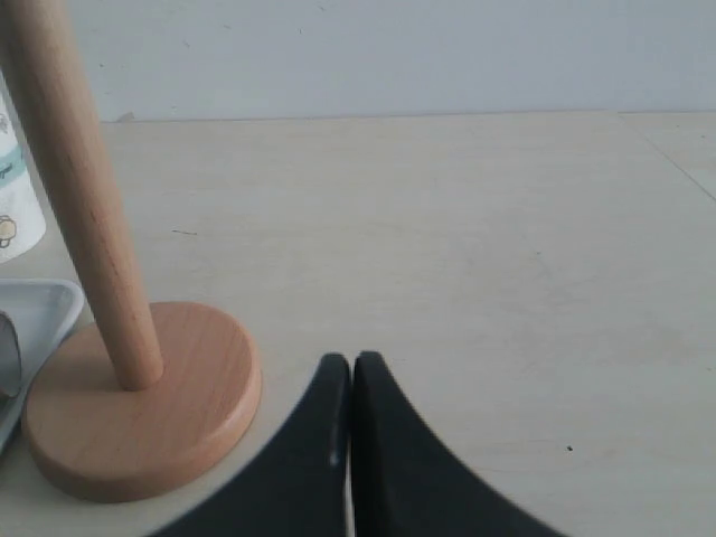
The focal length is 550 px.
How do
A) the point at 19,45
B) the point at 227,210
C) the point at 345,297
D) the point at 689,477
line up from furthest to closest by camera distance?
the point at 227,210 > the point at 345,297 > the point at 689,477 > the point at 19,45

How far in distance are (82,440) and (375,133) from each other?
45.4cm

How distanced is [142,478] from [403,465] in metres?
0.246

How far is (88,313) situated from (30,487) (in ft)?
0.430

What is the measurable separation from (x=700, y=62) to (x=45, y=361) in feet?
2.390

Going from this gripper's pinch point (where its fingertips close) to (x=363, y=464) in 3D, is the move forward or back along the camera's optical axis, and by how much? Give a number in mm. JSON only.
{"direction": "back", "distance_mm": 30}

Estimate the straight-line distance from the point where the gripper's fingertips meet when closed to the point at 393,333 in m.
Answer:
0.256

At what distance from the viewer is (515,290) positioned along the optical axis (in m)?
0.410

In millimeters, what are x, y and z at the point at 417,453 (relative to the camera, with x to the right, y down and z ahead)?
(9, 29, 78)

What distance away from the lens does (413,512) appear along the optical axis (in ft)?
0.207

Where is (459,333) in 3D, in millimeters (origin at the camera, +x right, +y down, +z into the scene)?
(70, 60, 373)

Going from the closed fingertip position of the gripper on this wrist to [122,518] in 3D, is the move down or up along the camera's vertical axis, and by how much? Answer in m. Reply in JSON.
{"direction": "down", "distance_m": 0.101}

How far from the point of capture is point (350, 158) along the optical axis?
1.940 feet

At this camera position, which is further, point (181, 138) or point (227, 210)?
point (181, 138)

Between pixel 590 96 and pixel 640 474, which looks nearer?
pixel 640 474

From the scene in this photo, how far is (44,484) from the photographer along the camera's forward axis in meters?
0.287

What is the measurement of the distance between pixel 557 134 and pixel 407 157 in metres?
0.184

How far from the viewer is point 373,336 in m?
0.372

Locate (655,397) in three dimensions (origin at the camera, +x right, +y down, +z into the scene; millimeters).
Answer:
(176, 90, 329)

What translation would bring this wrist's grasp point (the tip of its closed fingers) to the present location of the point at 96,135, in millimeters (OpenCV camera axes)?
(-107, -77, 110)

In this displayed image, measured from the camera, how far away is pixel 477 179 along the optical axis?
550mm

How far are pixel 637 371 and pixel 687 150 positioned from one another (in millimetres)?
360

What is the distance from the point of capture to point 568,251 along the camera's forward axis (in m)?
0.449

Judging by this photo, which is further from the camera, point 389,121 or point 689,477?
point 389,121

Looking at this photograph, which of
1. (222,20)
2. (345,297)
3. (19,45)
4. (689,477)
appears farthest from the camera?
(222,20)

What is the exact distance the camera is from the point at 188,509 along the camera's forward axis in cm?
27.6

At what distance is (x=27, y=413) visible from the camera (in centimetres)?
30.0
